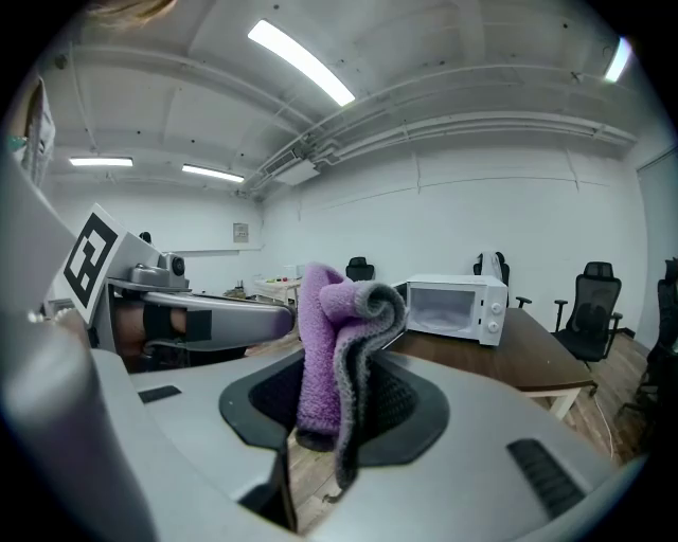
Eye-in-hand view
Check whether the spot at x=405, y=286 lies at a greater depth than the spot at x=362, y=258. -> Nope.
Depth to the spot at x=400, y=215, please. A rough figure will do. -> About 2.3 meters.
Estimate depth: the spot at x=291, y=212. A rough figure will do. -> About 3.8 meters.
How far would I have to move to get from the spot at x=400, y=184 to the spot at x=291, y=212 in a straight line? A rough figure will do. -> About 2.6 meters.
How far apart are the spot at x=348, y=344 and the spot at x=393, y=268 in real space, point to point? A rough figure will do. -> About 2.5 meters.
The spot at x=400, y=184 is how far from the camera? A rough figure will do. -> About 2.3 meters.
What is the distance between the camera and the spot at x=393, y=268? A rough figure will do. -> About 2.4 meters.
For the log: distance between the spot at x=405, y=286 and the spot at x=362, y=258? A rough figure will do. -> About 1.9 meters.
